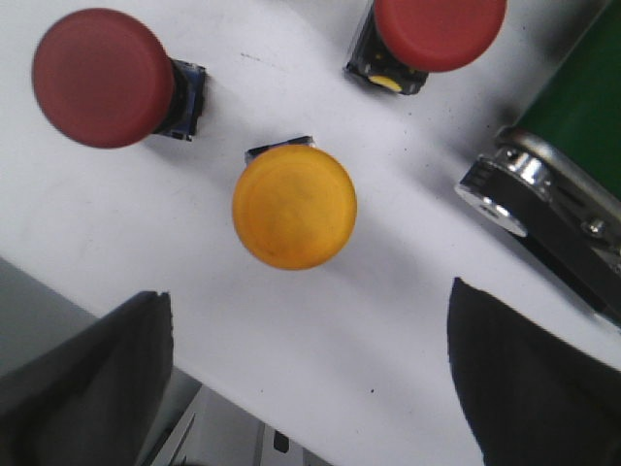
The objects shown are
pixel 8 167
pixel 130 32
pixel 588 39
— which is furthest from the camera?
pixel 8 167

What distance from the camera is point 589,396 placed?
0.225 ft

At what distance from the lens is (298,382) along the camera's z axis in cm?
23.0

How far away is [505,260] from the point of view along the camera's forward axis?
0.229 m

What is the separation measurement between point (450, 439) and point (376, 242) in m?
0.109

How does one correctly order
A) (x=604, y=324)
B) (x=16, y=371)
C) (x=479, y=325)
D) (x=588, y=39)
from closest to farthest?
1. (x=16, y=371)
2. (x=479, y=325)
3. (x=588, y=39)
4. (x=604, y=324)

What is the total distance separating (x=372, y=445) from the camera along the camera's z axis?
238 mm

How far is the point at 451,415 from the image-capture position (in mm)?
239

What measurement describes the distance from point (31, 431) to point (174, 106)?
0.122 m

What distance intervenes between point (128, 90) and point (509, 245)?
0.181 metres

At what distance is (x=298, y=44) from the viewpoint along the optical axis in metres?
0.207

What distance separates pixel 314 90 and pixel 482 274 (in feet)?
0.386

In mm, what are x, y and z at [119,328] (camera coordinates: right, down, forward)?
(-35, 22, 89)

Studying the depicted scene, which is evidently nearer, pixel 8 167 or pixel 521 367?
pixel 521 367

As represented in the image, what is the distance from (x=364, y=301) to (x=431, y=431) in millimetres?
77

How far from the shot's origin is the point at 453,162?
0.220 metres

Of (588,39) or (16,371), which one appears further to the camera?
(588,39)

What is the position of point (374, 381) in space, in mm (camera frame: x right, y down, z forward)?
(31, 83, 233)

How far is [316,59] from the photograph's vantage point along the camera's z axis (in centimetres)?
20.9

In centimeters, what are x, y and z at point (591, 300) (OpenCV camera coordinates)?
(12.1, 3.8, 20.7)

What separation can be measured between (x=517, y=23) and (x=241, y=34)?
0.401ft

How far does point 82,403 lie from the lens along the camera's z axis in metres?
0.073

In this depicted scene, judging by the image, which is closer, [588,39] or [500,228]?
[588,39]
